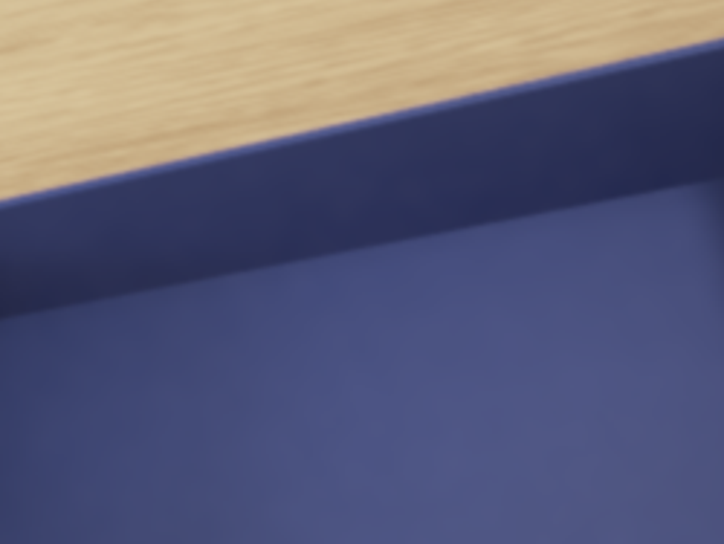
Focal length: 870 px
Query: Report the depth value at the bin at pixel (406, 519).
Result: 276 millimetres
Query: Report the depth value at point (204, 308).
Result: 316 millimetres
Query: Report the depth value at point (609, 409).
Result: 281 millimetres
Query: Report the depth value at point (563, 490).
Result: 273 millimetres
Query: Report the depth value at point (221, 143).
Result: 346 millimetres
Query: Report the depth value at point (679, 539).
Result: 262 millimetres
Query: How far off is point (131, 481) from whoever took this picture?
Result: 295 millimetres
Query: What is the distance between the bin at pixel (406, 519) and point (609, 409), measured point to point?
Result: 73 millimetres
